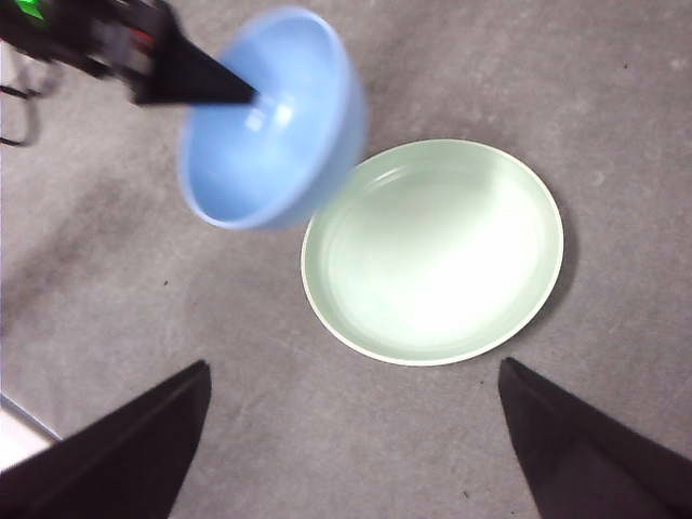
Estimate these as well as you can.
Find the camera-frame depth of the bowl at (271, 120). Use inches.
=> It's 14.6 in away.
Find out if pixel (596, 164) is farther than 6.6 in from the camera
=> Yep.
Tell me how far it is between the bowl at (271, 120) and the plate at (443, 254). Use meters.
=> About 0.170 m.
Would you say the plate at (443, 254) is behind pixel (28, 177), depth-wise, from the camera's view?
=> Nope.
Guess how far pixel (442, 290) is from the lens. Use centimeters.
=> Roughly 37.5 cm from the viewpoint.
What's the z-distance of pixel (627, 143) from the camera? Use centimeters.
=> The camera is 39.9 cm from pixel (627, 143).
